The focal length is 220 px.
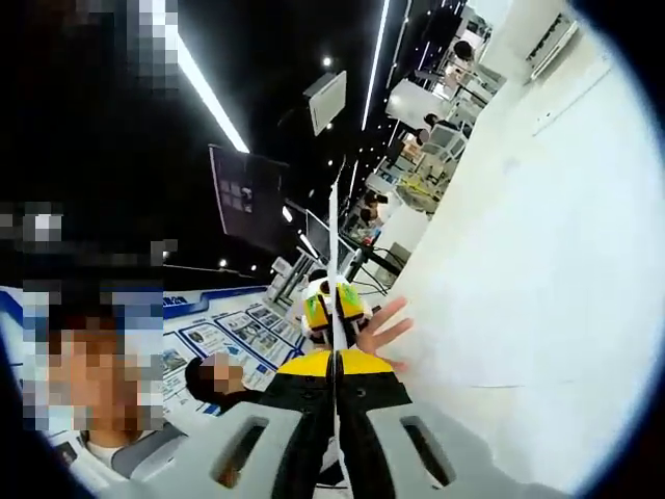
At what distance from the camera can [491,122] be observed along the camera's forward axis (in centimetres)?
48.3

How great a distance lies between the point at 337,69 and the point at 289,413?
3.975m

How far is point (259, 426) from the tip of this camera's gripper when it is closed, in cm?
8.6

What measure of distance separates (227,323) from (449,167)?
15.200 feet

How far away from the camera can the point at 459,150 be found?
2.415 metres

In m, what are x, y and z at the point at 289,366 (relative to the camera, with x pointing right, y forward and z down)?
(-0.020, 0.088, 0.052)

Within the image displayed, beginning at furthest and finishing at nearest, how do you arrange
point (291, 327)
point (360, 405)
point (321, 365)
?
point (291, 327), point (321, 365), point (360, 405)

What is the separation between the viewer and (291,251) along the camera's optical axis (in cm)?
513.0

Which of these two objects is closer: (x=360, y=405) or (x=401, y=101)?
(x=360, y=405)

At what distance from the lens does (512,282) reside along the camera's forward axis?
0.169m

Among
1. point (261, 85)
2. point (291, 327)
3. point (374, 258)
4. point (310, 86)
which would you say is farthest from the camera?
point (291, 327)

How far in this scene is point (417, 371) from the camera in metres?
0.240

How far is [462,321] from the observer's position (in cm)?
22.0

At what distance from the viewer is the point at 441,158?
306.9cm

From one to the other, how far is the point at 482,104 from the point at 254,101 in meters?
3.325

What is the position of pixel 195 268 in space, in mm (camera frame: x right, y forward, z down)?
(-2181, 2954, 259)

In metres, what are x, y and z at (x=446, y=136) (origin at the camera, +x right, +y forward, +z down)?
(1.526, 2.370, -1.570)

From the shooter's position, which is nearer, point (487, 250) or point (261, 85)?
point (487, 250)

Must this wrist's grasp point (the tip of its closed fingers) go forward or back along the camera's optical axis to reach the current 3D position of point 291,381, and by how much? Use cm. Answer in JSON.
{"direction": "back", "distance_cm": 5.2}

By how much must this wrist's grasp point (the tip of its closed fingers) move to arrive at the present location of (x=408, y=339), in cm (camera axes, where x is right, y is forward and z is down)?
(11.3, 19.8, 8.9)

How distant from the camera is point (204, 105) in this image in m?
1.293

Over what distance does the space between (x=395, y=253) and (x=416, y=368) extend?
72.62 inches

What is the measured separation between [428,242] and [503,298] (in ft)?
1.306

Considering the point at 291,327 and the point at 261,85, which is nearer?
the point at 261,85

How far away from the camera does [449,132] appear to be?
2243 mm

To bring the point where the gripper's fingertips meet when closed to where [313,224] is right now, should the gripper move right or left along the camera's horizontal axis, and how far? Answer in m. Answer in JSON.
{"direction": "left", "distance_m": 0.095}

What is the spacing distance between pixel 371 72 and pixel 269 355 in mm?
5355
